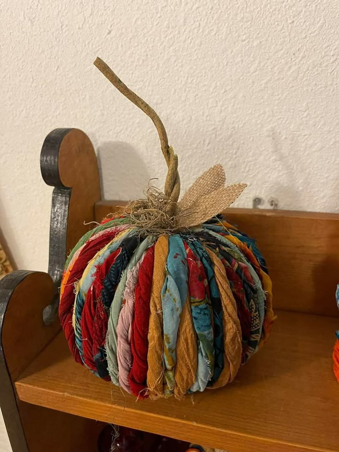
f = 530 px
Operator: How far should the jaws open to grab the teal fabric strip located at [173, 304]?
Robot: 1.7 centimetres
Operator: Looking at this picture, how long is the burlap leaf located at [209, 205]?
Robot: 7.0 centimetres
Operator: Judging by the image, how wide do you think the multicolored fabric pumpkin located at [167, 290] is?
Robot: 17.8 centimetres
